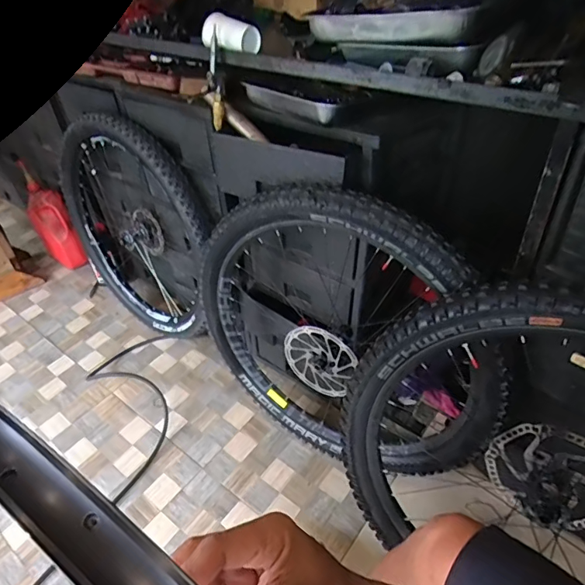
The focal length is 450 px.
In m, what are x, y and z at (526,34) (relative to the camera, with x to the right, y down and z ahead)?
(0.369, -0.407, 0.718)

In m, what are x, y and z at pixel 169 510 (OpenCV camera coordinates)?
(-0.291, 0.517, 1.076)

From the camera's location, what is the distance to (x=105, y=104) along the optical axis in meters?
1.204

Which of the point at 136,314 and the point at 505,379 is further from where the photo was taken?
the point at 136,314

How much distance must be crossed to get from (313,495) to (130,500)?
443mm

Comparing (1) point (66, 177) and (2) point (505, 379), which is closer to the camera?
(2) point (505, 379)

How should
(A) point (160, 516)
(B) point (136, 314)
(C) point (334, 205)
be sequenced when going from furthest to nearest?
(B) point (136, 314), (A) point (160, 516), (C) point (334, 205)

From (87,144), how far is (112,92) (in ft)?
0.621

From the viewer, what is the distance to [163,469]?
3.823 feet

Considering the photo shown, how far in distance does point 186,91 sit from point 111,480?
958 mm

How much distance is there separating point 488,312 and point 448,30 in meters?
0.379

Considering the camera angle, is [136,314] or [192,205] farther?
[136,314]

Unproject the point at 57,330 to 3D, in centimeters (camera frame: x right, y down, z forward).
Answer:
(-80.5, 12.9, 155.6)

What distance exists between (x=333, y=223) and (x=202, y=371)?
2.671 ft

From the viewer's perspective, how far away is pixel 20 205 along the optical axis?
2287mm

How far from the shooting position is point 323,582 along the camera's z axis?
0.282 meters

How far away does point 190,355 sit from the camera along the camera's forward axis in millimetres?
1453

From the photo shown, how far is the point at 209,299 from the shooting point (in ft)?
3.486

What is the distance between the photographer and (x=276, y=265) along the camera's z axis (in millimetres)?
1109

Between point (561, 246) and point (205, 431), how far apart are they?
960mm

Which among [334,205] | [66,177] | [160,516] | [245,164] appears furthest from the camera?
[66,177]

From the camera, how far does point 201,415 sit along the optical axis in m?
1.273

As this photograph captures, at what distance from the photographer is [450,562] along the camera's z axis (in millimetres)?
498
